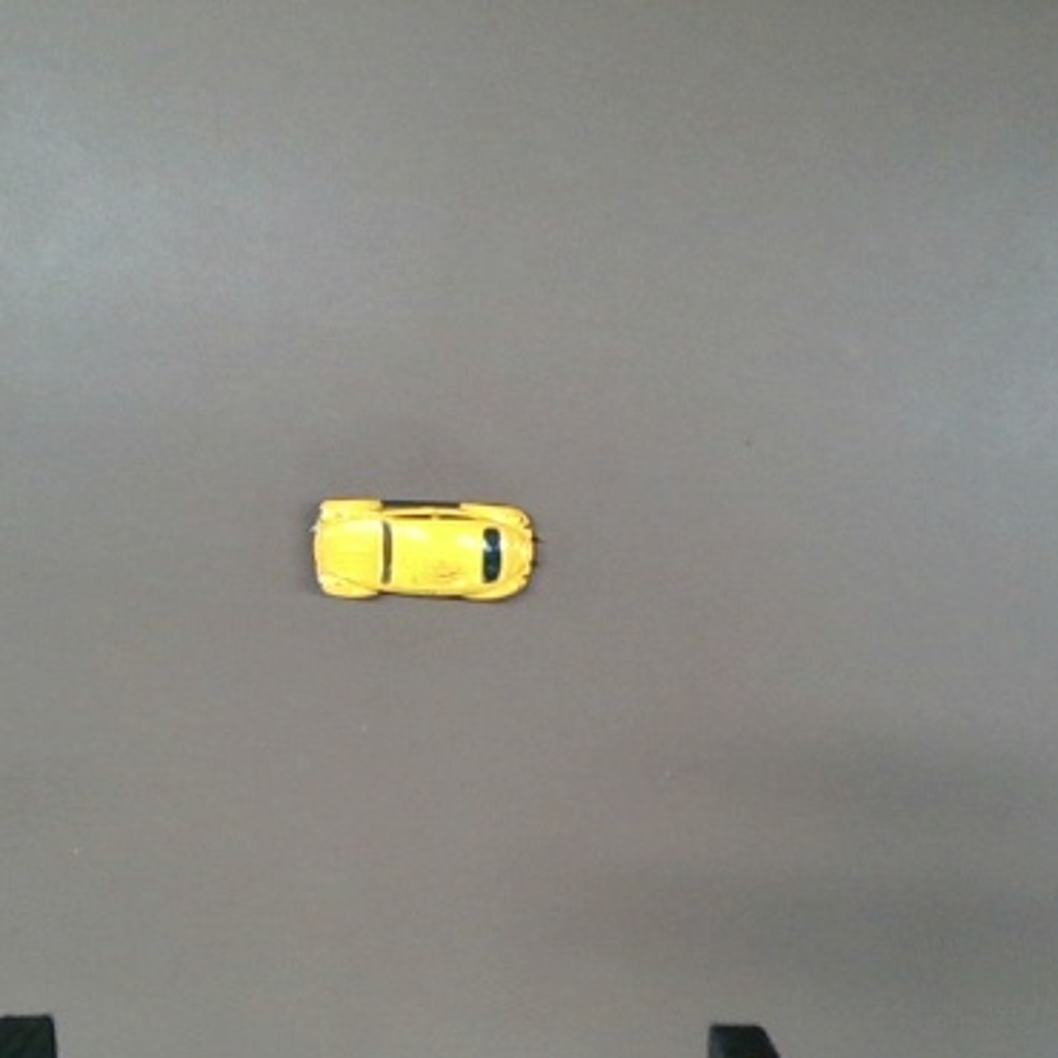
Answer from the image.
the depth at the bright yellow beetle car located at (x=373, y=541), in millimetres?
523 mm
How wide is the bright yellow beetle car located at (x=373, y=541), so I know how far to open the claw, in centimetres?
4.5 cm
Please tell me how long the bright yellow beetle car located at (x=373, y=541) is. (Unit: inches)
4.1 in
